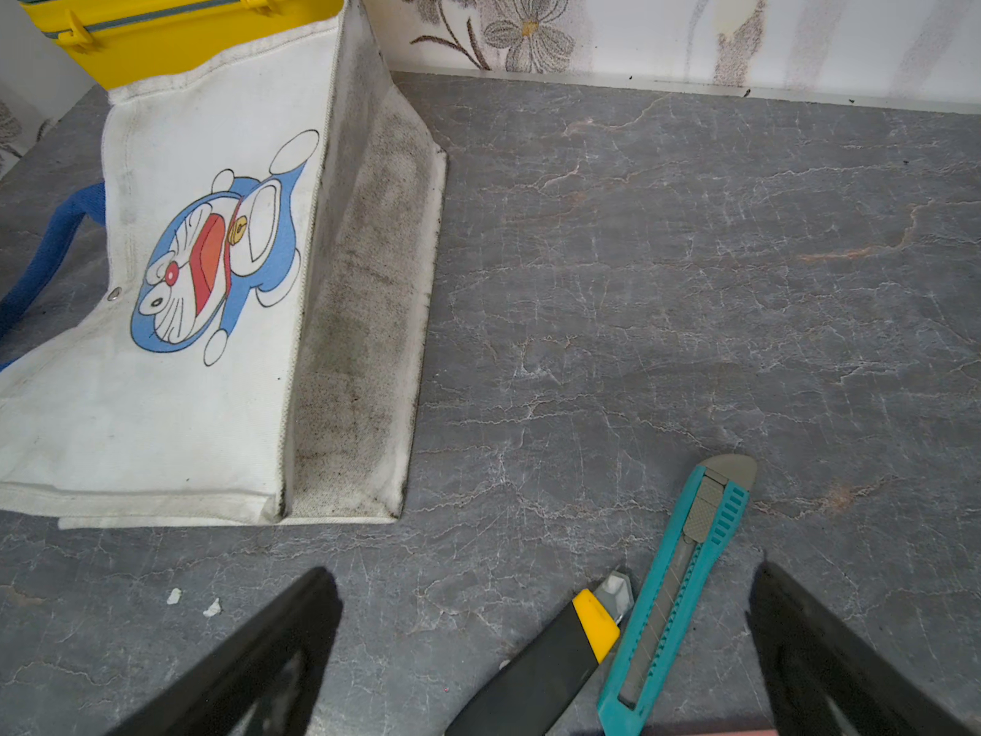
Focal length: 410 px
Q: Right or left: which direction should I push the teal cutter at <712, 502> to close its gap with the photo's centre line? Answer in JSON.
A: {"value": "left"}
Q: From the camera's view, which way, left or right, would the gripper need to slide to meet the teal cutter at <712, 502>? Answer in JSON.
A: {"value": "right"}
